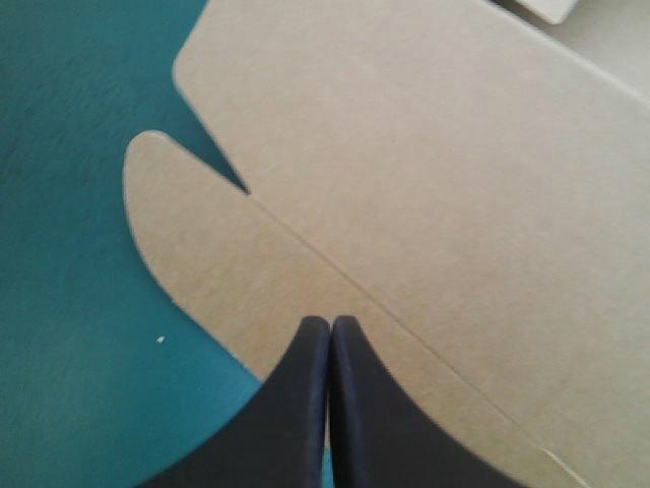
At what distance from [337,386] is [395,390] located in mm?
15

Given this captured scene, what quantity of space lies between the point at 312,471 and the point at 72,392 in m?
0.353

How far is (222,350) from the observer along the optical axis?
13.77 inches

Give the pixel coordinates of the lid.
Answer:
(427, 153)

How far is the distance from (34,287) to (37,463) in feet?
0.402

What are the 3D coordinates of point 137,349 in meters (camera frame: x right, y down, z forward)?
(-0.131, 0.091, 0.358)

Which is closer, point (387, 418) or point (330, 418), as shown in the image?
point (387, 418)

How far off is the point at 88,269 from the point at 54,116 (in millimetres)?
136

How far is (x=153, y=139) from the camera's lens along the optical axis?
0.389 meters

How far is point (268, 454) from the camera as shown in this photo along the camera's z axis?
66mm

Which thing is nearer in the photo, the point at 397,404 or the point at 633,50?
the point at 397,404

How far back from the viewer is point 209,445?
0.069m

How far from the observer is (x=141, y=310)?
364 millimetres

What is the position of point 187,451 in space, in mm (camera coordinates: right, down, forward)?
(-90, 154, 336)

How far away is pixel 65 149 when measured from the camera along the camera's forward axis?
406 mm

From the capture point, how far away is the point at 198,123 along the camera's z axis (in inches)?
15.66

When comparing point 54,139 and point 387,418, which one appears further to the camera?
point 54,139

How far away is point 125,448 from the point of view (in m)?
0.341
